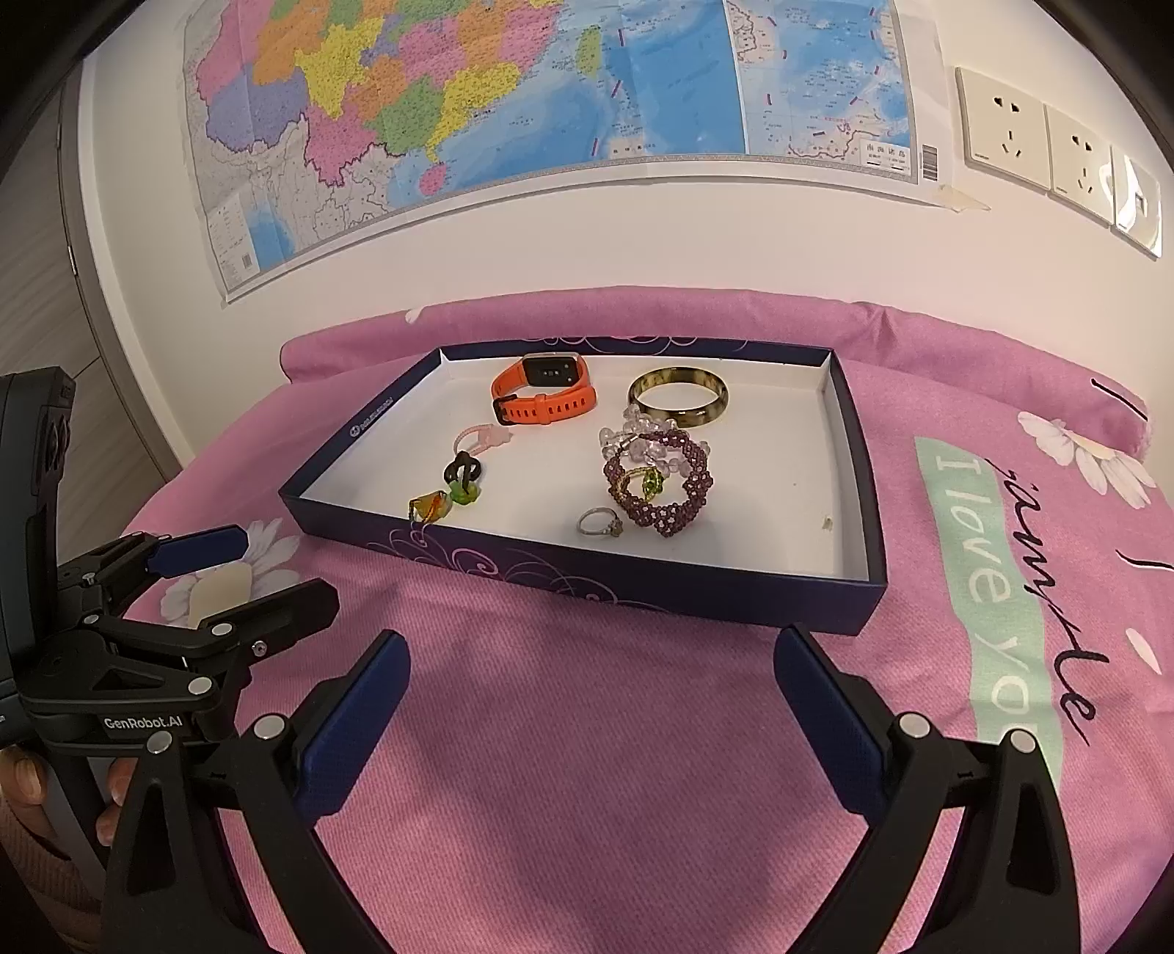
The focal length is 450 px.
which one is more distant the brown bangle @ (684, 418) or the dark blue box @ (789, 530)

the brown bangle

